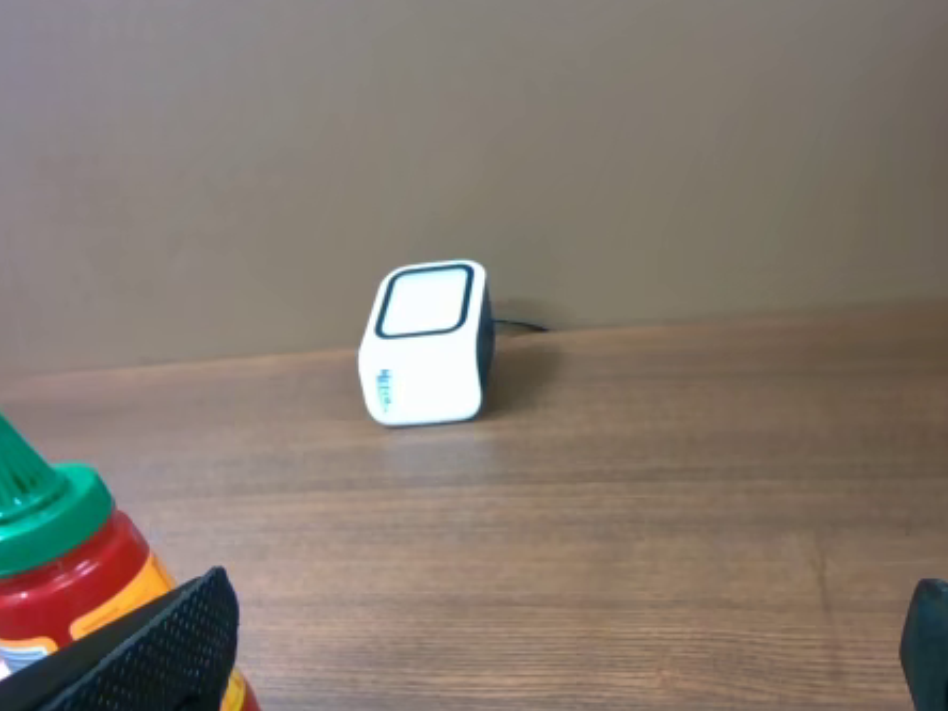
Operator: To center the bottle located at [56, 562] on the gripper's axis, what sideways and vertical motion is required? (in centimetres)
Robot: 14.4 cm to the left / 6.1 cm down.
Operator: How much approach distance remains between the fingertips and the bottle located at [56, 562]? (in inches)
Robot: 3.1 in.
